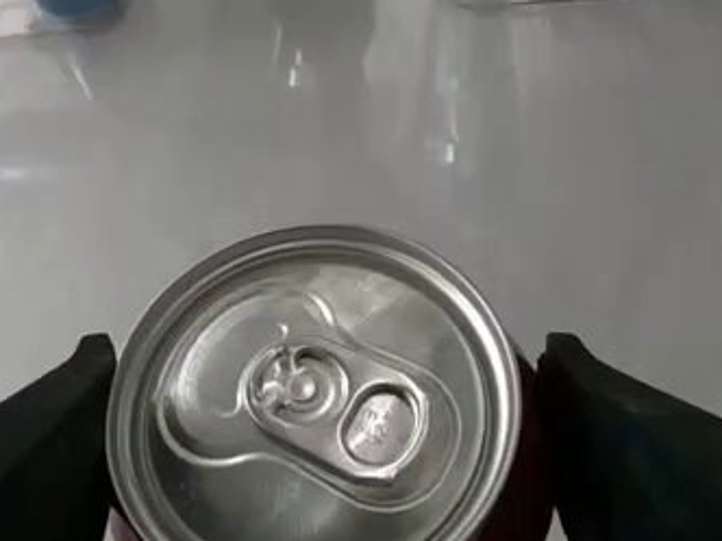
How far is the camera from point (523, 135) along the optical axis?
388 millimetres

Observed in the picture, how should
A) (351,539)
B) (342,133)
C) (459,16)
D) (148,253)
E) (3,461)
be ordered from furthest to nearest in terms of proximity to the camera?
1. (459,16)
2. (342,133)
3. (148,253)
4. (351,539)
5. (3,461)

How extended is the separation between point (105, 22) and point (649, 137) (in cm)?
35.7

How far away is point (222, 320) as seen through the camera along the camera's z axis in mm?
100

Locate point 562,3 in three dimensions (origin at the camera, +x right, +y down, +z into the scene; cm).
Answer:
(12.3, -16.5, 44.8)

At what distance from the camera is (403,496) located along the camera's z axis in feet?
0.29

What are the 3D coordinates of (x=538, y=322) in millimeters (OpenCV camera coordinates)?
(77, 23, 323)

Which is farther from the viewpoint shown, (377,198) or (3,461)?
(377,198)

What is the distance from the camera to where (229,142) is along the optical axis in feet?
1.34

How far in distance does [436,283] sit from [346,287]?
0.041 feet

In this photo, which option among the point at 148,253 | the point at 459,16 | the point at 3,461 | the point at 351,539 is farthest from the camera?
the point at 459,16

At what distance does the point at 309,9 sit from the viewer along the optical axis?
0.47 meters

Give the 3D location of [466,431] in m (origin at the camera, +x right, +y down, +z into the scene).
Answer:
(0.013, 0.020, 0.091)

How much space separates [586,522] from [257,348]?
0.05 m

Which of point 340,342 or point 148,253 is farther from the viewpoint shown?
point 148,253

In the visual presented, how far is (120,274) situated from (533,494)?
0.30 m

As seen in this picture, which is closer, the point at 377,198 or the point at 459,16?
the point at 377,198

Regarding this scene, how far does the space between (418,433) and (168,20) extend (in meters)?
0.46

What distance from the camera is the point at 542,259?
342mm

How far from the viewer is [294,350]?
0.10m

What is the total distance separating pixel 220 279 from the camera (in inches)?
3.98

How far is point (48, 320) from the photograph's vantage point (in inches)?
13.47

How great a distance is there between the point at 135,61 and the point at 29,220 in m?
0.14
